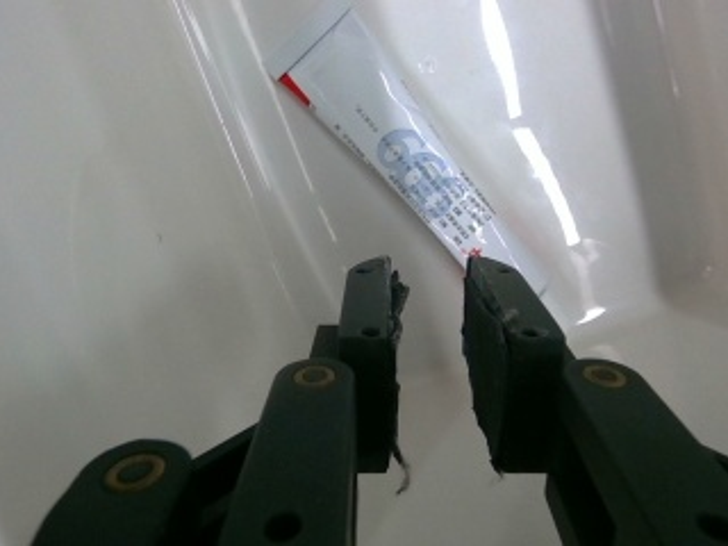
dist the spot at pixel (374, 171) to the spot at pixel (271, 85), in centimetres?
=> 5 centimetres.
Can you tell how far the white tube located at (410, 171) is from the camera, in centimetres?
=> 17 centimetres.
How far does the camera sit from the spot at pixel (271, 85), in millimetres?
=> 170 millimetres.
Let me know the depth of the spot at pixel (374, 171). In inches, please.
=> 7 inches.
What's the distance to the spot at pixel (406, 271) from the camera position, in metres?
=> 0.18 metres.
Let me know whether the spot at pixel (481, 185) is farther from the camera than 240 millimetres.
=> No.
